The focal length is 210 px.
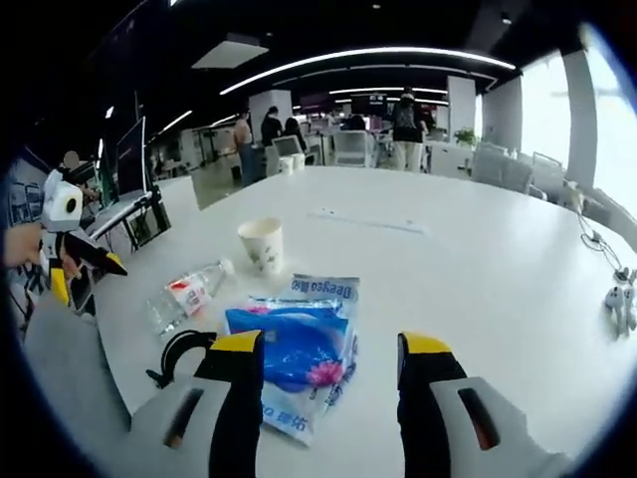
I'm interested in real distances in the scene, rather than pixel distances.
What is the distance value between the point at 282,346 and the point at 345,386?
7.9cm

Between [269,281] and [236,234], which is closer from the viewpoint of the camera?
[269,281]

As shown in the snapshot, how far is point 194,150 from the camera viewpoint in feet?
14.080

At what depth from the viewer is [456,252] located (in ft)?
1.160

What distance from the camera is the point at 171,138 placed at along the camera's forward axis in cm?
367.3

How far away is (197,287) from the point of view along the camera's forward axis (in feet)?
0.850

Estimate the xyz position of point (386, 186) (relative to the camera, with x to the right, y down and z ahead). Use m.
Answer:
(0.210, -0.204, 0.723)

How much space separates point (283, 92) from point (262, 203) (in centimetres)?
586.3

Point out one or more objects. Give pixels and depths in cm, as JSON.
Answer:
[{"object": "white table", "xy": [478, 259], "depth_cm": 32.8}, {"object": "blue pack", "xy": [295, 349], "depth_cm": 19.6}]

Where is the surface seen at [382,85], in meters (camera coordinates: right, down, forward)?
(1.362, -3.985, 4.083)

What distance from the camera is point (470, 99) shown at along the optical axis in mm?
3383

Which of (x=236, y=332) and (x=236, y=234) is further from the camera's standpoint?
(x=236, y=234)

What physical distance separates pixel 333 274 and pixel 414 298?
131 millimetres

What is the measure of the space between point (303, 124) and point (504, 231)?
3588mm

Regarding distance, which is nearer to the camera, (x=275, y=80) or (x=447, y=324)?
(x=447, y=324)

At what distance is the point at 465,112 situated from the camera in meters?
3.628

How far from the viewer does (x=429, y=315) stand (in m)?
0.244

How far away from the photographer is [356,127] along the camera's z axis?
2507 millimetres
